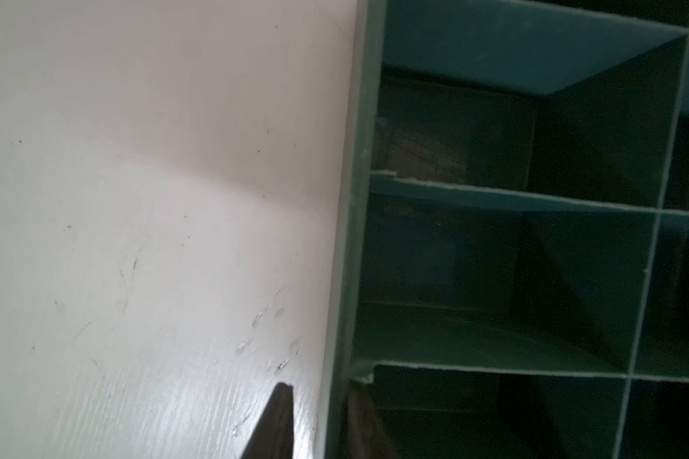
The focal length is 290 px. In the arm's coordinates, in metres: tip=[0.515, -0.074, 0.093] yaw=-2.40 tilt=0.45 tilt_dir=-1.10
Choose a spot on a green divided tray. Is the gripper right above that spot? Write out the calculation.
Green divided tray: at (594, 400)
Spot straight below the gripper: (319, 403)
Error right in the image ≈ 0.117 m
Error up in the image ≈ -0.015 m
Image right, in the arm's axes = (cos(yaw), sin(yaw)) = (cos(-2.40), sin(-2.40)) = (-0.737, -0.675)
Image up, in the arm's axes = (-sin(yaw), cos(yaw)) = (0.675, -0.737)
Move = error right × image right + error up × image up = 0.117 × (-0.737, -0.675) + (-0.015) × (0.675, -0.737) = (-0.096, -0.068) m
New position = tip + move = (0.515, -0.074) + (-0.096, -0.068) = (0.419, -0.142) m
Distance to move = √((-0.096)² + (-0.068)²) = 0.118 m
Lined up (within 0.02 m)? 0.118 ≥ 0.02, so no
